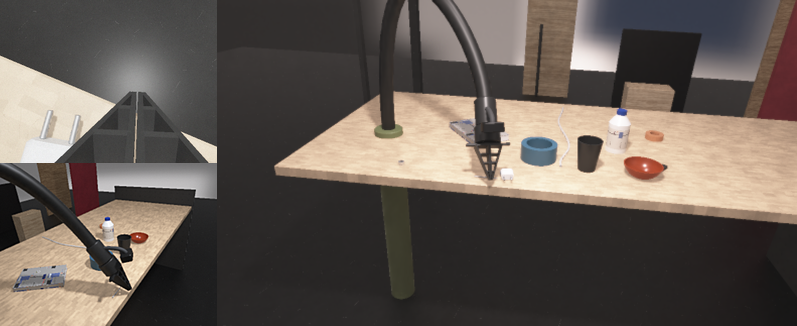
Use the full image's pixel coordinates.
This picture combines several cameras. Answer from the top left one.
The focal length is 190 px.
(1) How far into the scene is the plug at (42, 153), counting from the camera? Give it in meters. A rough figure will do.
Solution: 0.12 m
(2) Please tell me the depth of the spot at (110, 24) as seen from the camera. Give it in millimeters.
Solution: 877 mm
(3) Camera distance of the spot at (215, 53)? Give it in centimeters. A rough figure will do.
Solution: 79 cm
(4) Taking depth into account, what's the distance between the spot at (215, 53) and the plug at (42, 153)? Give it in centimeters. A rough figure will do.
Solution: 88 cm
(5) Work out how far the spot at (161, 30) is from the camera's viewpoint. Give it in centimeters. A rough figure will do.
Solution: 84 cm
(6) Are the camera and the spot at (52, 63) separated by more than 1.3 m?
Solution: no
